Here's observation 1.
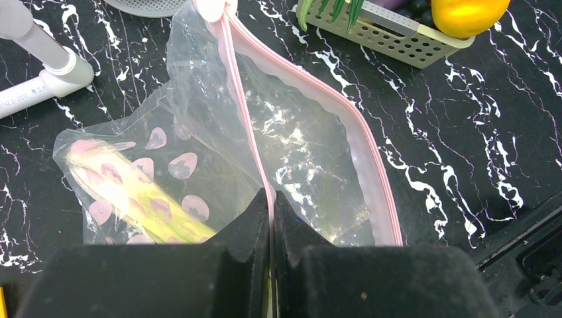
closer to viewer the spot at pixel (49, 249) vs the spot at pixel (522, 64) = the spot at pixel (49, 249)
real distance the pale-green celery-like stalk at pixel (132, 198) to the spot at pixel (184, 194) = 0.058m
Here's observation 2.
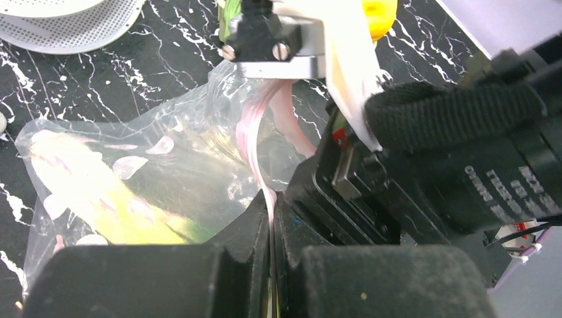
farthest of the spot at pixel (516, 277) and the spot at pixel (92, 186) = the spot at pixel (516, 277)
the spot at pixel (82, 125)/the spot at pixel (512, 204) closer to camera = the spot at pixel (512, 204)
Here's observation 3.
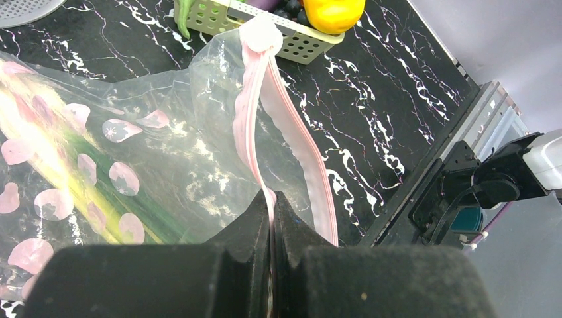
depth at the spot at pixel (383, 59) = 0.488m
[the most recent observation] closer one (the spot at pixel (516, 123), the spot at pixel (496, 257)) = the spot at pixel (496, 257)
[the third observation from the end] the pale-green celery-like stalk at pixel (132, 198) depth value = 0.332m
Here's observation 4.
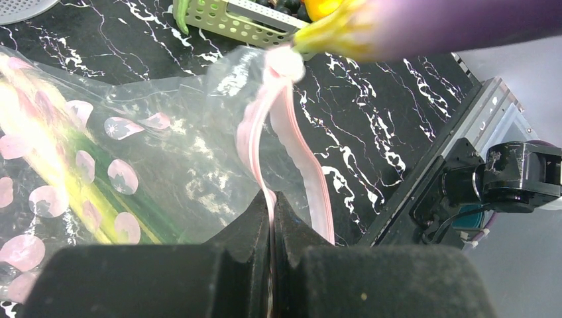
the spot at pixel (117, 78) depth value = 0.323m
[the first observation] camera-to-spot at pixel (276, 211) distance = 0.111m
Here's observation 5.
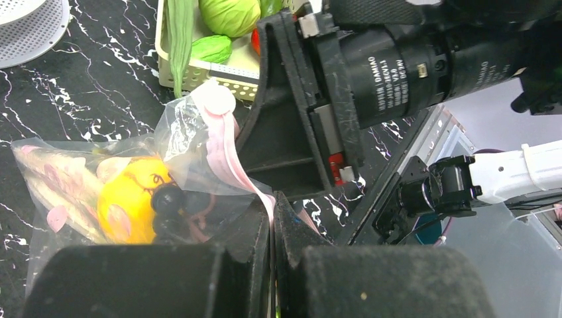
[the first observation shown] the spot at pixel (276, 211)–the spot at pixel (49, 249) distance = 0.344m
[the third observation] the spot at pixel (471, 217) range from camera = 0.474m
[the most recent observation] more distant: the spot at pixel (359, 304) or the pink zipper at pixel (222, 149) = the pink zipper at pixel (222, 149)
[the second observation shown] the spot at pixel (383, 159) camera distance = 0.101m
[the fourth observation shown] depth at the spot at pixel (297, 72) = 0.139m
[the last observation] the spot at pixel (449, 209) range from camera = 0.430m
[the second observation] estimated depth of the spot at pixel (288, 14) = 0.094m
